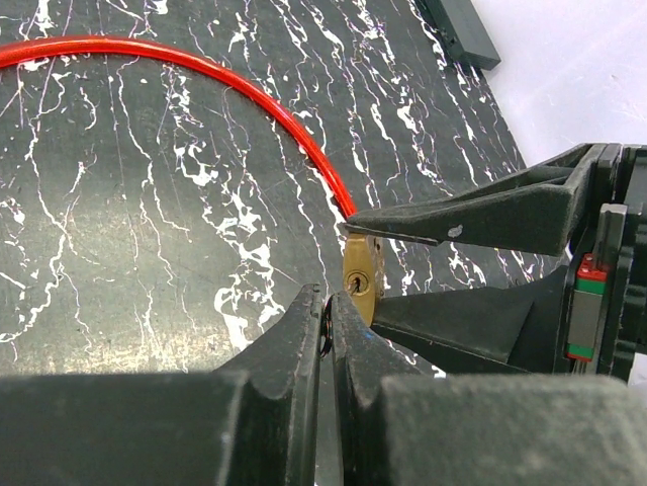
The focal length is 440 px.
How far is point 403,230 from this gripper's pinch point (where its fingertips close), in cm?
3.8

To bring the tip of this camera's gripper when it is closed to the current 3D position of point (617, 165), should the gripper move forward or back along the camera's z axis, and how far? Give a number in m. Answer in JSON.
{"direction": "forward", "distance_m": 0.021}

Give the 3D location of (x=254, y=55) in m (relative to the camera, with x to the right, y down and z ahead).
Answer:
(-0.074, -0.202, 0.473)

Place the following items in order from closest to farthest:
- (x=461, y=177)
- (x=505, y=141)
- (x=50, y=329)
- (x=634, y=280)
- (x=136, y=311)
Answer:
(x=634, y=280)
(x=50, y=329)
(x=136, y=311)
(x=461, y=177)
(x=505, y=141)

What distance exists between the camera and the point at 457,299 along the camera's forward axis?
0.188m

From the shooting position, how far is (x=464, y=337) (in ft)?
0.539

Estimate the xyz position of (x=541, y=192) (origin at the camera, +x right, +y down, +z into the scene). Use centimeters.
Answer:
(6.5, -1.5, 12.9)

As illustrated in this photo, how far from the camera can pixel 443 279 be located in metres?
0.482

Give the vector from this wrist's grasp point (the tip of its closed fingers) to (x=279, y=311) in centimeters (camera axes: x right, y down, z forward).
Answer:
(-3.7, 3.8, 21.5)

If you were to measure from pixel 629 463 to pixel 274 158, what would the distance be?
417 mm

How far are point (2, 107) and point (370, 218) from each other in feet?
1.001

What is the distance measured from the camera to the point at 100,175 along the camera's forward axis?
33.4cm

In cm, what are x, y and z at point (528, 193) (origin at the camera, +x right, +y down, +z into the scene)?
(6.2, -1.5, 13.1)

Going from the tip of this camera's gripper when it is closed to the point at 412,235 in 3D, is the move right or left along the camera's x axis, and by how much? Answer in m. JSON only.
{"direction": "right", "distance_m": 0.031}

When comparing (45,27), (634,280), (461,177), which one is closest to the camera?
(634,280)

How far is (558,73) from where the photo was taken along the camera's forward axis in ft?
2.198

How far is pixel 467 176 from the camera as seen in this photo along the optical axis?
587mm

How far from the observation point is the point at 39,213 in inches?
11.90

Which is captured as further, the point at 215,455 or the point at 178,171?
the point at 178,171

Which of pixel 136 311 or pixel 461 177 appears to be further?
pixel 461 177

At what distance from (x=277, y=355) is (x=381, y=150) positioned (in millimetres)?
455

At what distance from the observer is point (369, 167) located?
494 millimetres

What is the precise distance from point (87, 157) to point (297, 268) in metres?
0.188

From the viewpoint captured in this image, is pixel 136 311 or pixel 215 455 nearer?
pixel 215 455

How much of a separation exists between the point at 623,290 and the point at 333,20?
55.0 cm

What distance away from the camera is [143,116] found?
0.373 meters

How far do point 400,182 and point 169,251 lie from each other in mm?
282
